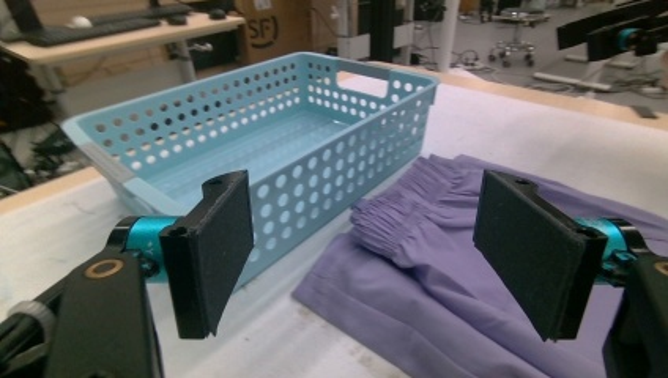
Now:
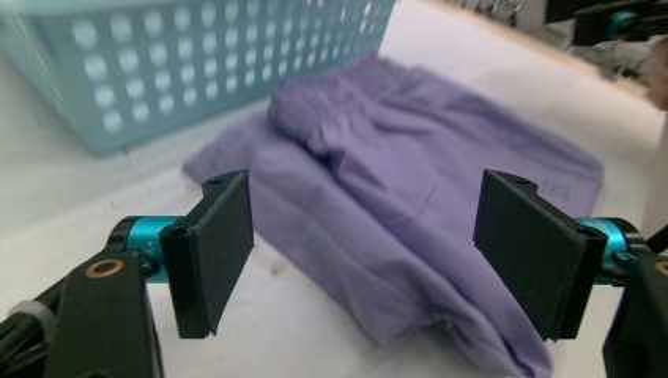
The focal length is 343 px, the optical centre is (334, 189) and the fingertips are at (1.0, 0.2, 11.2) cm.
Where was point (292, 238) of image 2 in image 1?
[398, 349]
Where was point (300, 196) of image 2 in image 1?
[398, 310]
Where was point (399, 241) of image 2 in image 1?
[499, 346]
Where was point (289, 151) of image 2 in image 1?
[379, 269]
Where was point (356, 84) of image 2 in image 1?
[417, 191]
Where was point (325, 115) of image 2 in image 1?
[400, 229]
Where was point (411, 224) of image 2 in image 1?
[504, 326]
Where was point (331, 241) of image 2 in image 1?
[436, 350]
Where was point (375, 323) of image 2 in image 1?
out of view
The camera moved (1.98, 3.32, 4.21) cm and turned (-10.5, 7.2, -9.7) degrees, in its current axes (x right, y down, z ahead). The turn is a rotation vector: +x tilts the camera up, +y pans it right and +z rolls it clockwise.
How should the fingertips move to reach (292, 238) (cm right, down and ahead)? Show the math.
Match in image 1: (398, 349)
Lens distortion: small
Corrected for the turn = (398, 349) rotated by (10.5, -7.2, 9.7) degrees = (331, 281)
Parallax in y = 281 - 238 = 43 px
Pixels from centre = 281 - 189 = 92 px
Depth = (focal length * move down - pixels from centre * move ahead) / parallax = (343 * 3.32 - 92 * 4.21) / 43 = (1138.76 - 387.32) / 43 = 751.44 / 43 = 17.5 cm
Right of the camera = (x - centre x) * depth / focal length = (292 - 334) * 17.5 / 343 = -2.1 cm
Down from the camera = (y - centre y) * depth / focal length = (238 - 189) * 17.5 / 343 = 2.5 cm
From the fingertips = (right, down, depth) - fingertips = (-2.1, 2.5, 17.5) - (1.0, 0.2, 11.2) = (-3.1, 2.3, 6.3) cm
Would closing now pinch that exact spot? no
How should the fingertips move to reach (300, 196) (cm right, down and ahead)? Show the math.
Match in image 1: (398, 310)
Lens distortion: small
Corrected for the turn = (398, 310) rotated by (10.5, -7.2, 9.7) degrees = (338, 247)
Parallax in y = 247 - 196 = 51 px
Pixels from centre = 247 - 189 = 58 px
Depth = (focal length * move down - pixels from centre * move ahead) / parallax = (343 * 3.32 - 58 * 4.21) / 51 = (1138.76 - 244.18) / 51 = 894.58 / 51 = 17.5 cm
Right of the camera = (x - centre x) * depth / focal length = (300 - 334) * 17.5 / 343 = -1.7 cm
Down from the camera = (y - centre y) * depth / focal length = (196 - 189) * 17.5 / 343 = 0.4 cm
From the fingertips = (right, down, depth) - fingertips = (-1.7, 0.4, 17.5) - (1.0, 0.2, 11.2) = (-2.7, 0.2, 6.3) cm
Would closing now pinch that exact spot? no
